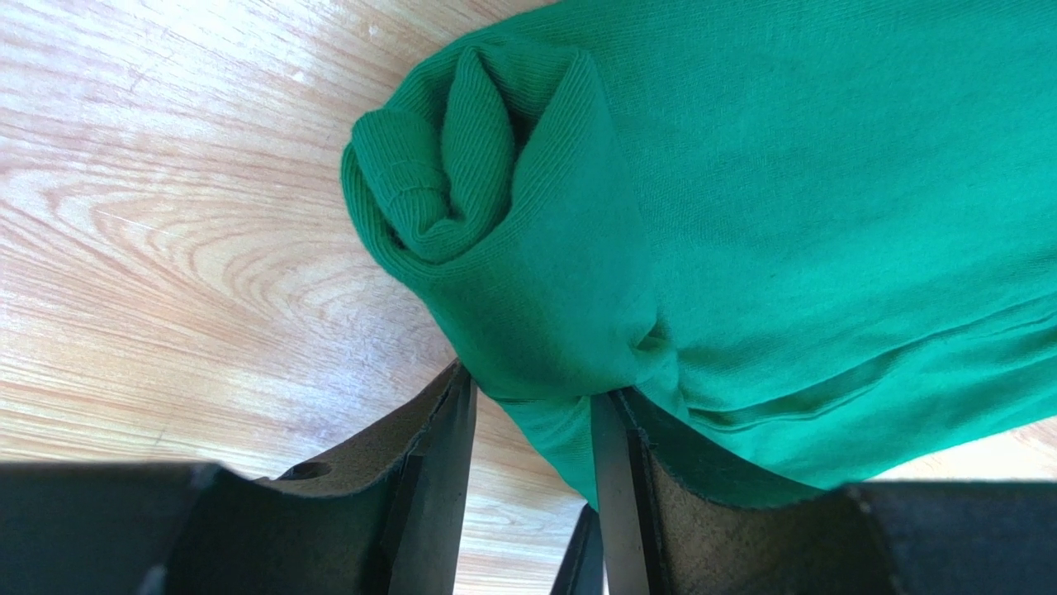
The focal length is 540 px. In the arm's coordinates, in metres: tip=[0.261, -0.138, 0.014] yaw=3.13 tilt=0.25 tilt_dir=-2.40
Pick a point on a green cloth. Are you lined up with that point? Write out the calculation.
Green cloth: at (703, 201)
Going straight down, the gripper lands at: (533, 371)
Offset right in the picture ~ 0.040 m
Offset up in the picture ~ 0.048 m
Picture right, in the arm's axes = (cos(yaw), sin(yaw)) = (cos(3.13), sin(3.13)) = (-1.000, 0.012)
Picture up, in the arm's axes = (-sin(yaw), cos(yaw)) = (-0.012, -1.000)
Move = offset right * picture right + offset up * picture up = 0.040 * (-1.000, 0.012) + 0.048 * (-0.012, -1.000) = (-0.041, -0.048) m
Target = tip + move = (0.261, -0.138) + (-0.041, -0.048) = (0.220, -0.186) m
Length of the move = sqrt((-0.041)**2 + (-0.048)**2) = 0.063 m
Lined up (within 0.02 m)? 0.063 >= 0.02, so no
